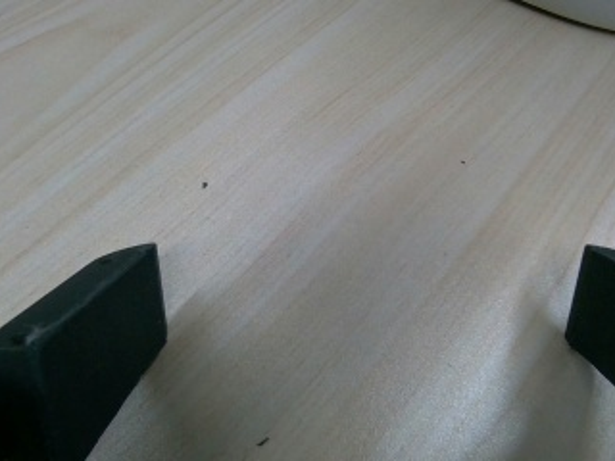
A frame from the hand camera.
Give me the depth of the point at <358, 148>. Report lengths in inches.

4.8 inches.

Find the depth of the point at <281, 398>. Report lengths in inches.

3.6 inches.

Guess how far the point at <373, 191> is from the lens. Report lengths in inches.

4.5 inches.

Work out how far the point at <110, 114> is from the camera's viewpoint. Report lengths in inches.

5.2 inches.

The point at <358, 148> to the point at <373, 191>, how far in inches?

0.6 inches.

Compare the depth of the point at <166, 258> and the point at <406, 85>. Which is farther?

The point at <406, 85>.

